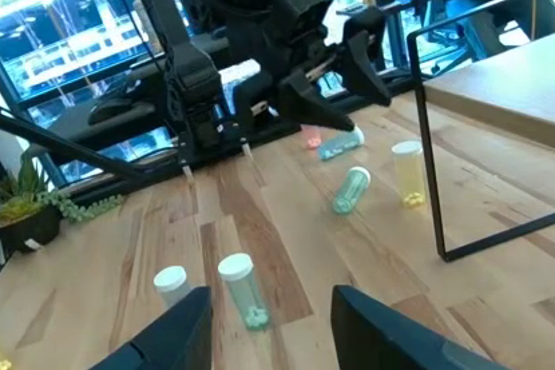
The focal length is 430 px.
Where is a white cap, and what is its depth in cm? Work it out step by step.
Pixel: (236, 266)
Edges: (220, 274), (251, 259)
Apparent span = √((251 − 220)² + (274 − 259)²) = 34 px
Real span ≈ 2.7 cm
Depth = focal length × real span / apparent span = 430 × 2.7 / 34 = 34.1 cm
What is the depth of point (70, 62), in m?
3.327
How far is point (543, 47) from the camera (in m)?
0.272
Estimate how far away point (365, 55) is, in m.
0.450
